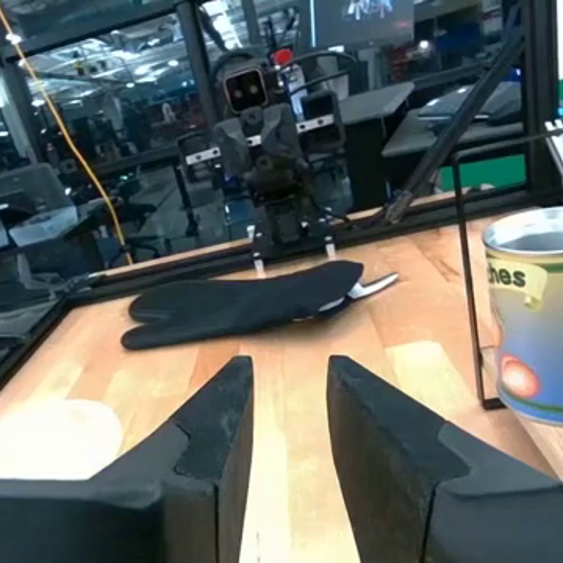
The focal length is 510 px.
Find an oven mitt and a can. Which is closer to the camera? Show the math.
Oven mitt: pixel (199, 310), depth ~ 62.9 cm
Can: pixel (560, 249), depth ~ 23.3 cm
Compare the depths: 23.3 < 62.9
Answer: can
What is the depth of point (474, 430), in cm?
33.8
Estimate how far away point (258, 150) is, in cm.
57.3
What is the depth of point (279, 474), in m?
0.35
